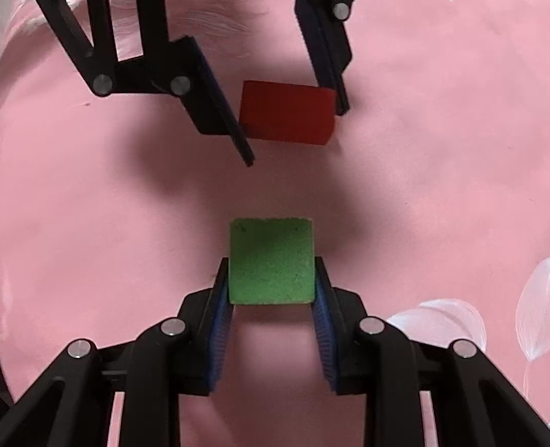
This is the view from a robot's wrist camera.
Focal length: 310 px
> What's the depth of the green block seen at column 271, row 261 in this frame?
4.0 inches
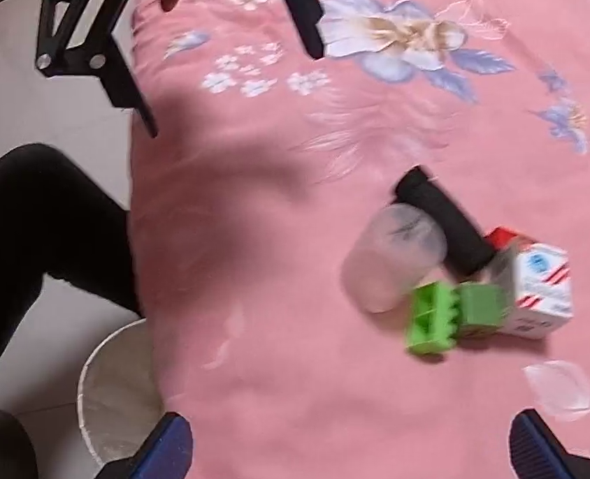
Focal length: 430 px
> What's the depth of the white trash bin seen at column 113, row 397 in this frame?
22.3 inches
